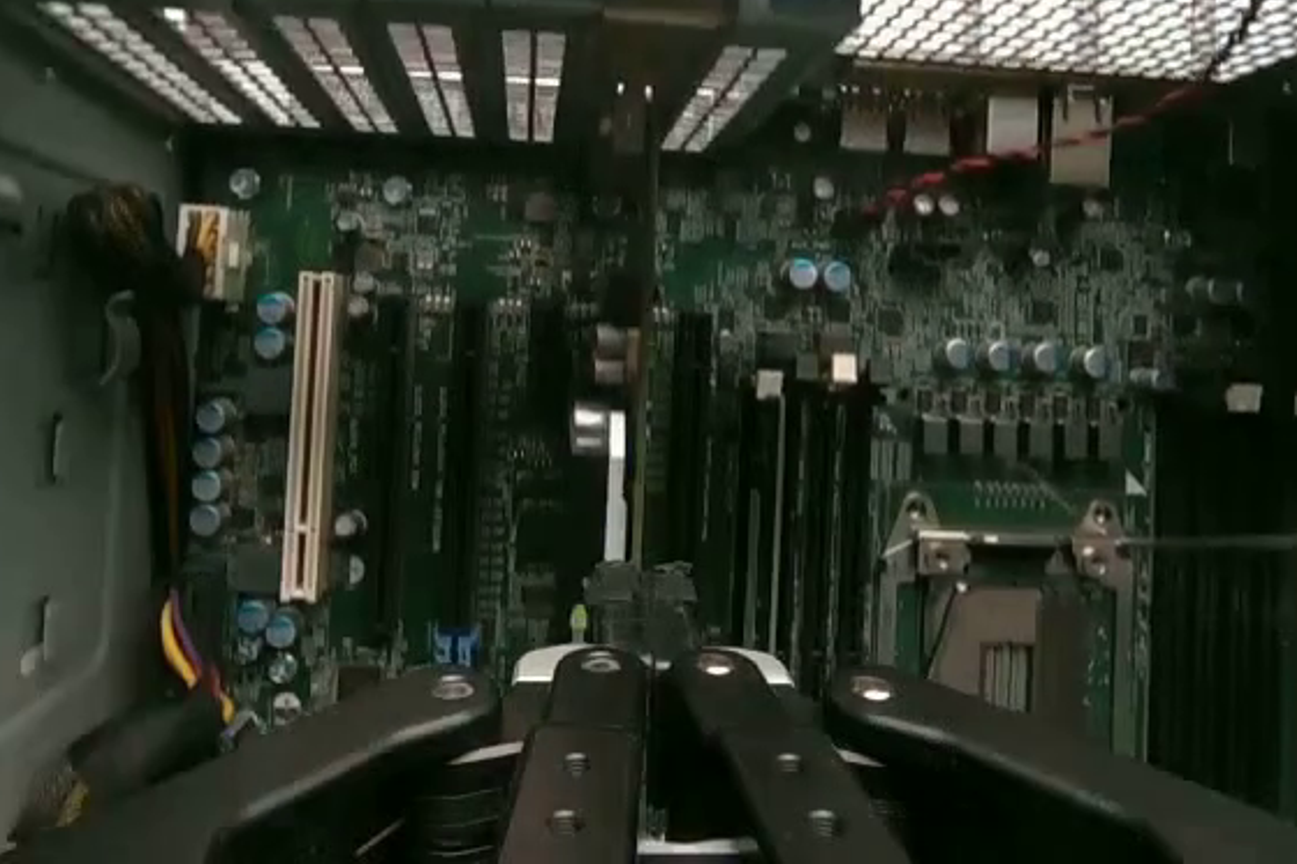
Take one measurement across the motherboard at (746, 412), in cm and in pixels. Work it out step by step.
Physical span ≈ 27.2 cm
Opposite edges: (198, 395), (1152, 426)
Span in pixels = √((1152 - 198)² + (426 - 395)²) = 955 px
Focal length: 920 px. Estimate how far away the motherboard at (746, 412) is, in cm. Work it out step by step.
Distance from the camera = focal length · physical span / span in pixels = 920 · 27.2 / 955 = 26.2 cm
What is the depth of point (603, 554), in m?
0.183
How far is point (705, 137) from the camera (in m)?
0.234
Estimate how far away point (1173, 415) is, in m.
0.264
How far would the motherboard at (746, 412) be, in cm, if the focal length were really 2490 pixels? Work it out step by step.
Distance from the camera = focal length · physical span / span in pixels = 2490 · 27.2 / 955 = 70.9 cm
